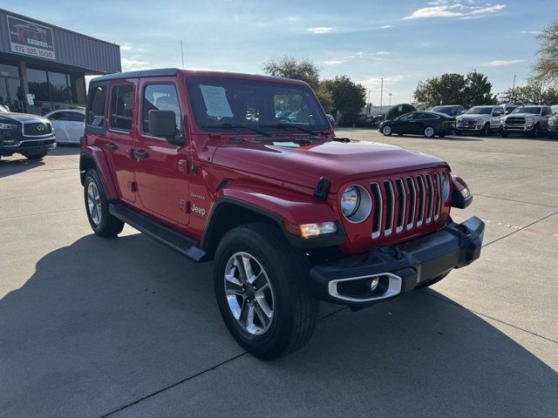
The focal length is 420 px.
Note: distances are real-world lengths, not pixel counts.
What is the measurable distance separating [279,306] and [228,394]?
59 centimetres

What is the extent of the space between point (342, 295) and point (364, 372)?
669 mm

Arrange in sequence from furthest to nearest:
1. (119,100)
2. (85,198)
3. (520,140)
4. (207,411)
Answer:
(520,140)
(85,198)
(119,100)
(207,411)

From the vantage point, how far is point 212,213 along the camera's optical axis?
3.01 meters

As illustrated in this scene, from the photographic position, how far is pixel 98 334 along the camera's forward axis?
306cm

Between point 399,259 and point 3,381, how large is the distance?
249 centimetres

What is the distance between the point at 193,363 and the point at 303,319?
2.70 ft

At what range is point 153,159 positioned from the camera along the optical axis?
12.7 feet

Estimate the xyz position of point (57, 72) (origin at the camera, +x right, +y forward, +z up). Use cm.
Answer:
(-1404, 2675, 866)

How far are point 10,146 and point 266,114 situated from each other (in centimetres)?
974

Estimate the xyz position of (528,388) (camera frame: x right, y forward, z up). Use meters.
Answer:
(1.50, 2.52, -1.08)

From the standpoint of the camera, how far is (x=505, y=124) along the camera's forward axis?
25.0m

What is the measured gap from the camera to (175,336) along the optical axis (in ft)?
10.0

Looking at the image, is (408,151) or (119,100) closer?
(408,151)

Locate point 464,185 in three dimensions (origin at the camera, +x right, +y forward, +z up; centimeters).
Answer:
(151, 343, 19)

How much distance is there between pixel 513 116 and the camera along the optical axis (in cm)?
2473

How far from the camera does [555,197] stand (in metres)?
7.79

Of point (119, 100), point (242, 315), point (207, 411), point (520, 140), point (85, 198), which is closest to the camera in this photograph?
point (207, 411)

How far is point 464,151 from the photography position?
15758 mm

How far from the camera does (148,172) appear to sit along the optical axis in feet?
13.1

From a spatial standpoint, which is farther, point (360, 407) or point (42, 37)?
point (42, 37)

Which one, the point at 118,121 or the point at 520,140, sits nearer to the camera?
the point at 118,121

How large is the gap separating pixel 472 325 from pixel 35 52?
25.5 meters
